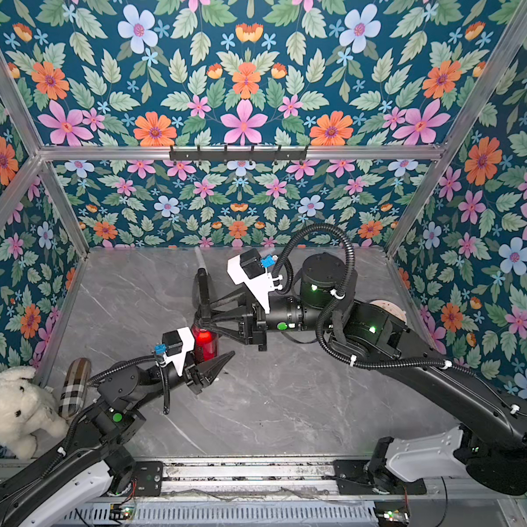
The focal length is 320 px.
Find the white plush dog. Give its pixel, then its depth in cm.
(13, 409), 67.7 cm
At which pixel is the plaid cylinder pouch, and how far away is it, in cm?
(71, 402), 83.5 cm
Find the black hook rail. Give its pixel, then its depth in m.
(198, 156), 0.930 m
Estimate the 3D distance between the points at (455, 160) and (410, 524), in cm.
95.1
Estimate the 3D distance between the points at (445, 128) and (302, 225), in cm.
49.2
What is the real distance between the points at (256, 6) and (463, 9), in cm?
45.5
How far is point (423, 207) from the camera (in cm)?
107.6
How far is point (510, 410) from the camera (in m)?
0.401
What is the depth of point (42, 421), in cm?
76.5
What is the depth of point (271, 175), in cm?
103.2
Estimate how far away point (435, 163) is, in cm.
96.7
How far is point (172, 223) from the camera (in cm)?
117.8
